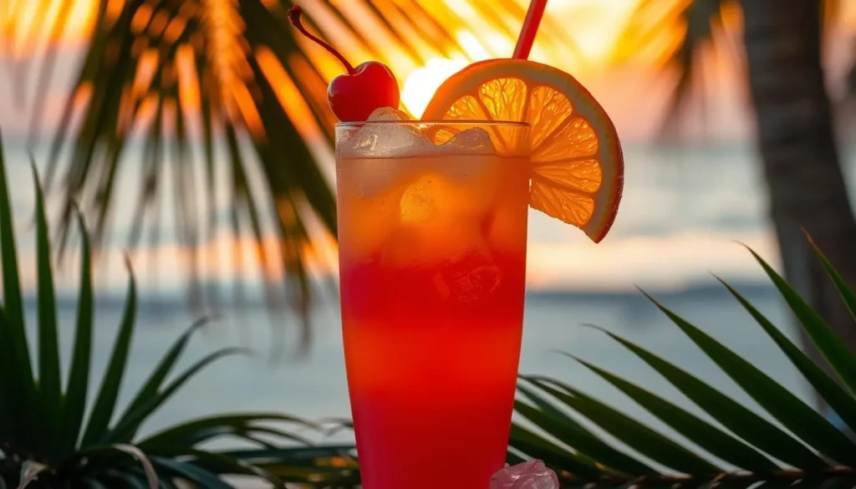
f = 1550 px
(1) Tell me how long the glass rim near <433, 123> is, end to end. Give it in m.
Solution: About 0.069m.
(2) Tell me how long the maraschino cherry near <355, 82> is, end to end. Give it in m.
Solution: About 0.052m.
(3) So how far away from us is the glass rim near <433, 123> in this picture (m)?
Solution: It's about 0.554m away.
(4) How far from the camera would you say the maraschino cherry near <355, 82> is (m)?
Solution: Its depth is about 0.559m.
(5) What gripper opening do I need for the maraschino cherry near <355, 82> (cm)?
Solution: 2.4cm
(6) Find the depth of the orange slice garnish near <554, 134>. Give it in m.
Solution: It's roughly 0.575m from the lens.
